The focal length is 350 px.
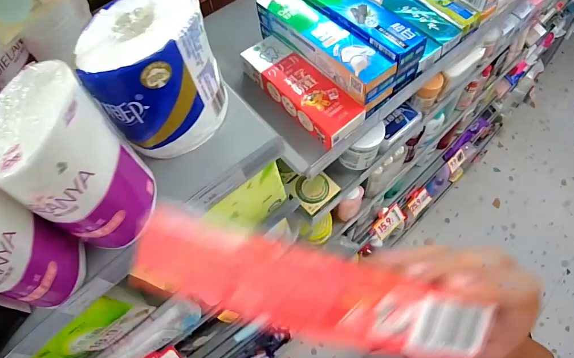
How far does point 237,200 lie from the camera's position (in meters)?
0.31

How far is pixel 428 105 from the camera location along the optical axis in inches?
20.09

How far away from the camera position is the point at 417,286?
0.454 feet

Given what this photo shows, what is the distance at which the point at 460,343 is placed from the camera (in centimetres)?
13.0

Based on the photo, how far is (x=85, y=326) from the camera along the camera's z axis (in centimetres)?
26.9

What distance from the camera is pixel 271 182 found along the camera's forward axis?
13.10 inches

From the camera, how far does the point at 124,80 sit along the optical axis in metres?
0.20

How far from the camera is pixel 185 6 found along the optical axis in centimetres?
21.7

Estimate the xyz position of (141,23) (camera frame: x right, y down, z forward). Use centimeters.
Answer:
(-10.6, -10.5, 21.5)

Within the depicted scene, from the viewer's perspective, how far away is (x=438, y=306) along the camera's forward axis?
134 millimetres

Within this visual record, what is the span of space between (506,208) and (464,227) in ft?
0.87

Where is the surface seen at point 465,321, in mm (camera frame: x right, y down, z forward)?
(76, 65, 132)

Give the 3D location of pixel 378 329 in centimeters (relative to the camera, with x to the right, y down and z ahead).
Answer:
(3.7, 6.5, 13.6)
